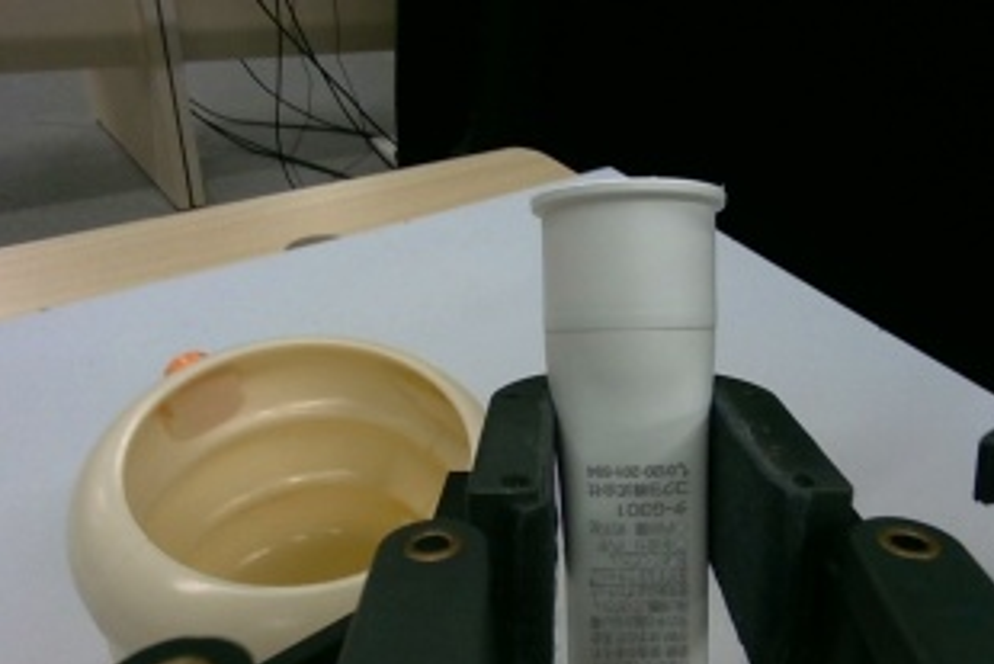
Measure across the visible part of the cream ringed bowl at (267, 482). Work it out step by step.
Physical size ≈ 9.5 cm
Edge pixels: (114, 653), (378, 346)
Size in the image = √((378 - 114)² + (653 - 346)²) = 405 px
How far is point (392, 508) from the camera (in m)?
0.228
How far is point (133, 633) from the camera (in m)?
0.140
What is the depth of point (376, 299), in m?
0.385
